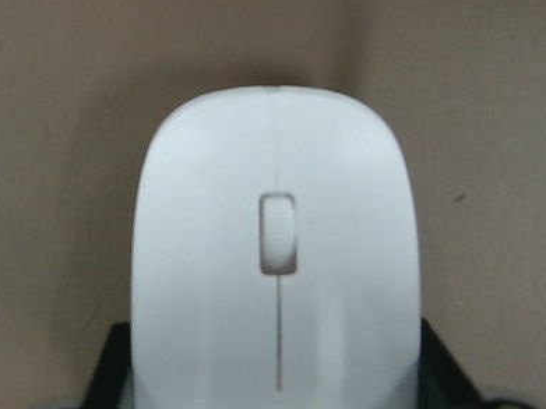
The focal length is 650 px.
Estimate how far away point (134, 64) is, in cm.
15.0
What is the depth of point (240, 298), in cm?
13.4
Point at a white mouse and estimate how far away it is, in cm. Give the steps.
Pixel: (277, 317)
Edge pixels: (133, 270), (418, 270)
Span in pixels = 418 - 133 = 285 px
True span ≈ 6.0 cm
Depth = focal length * true span / span in pixels = 650 * 6.0 / 285 = 13.7 cm
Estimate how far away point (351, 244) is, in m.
0.136
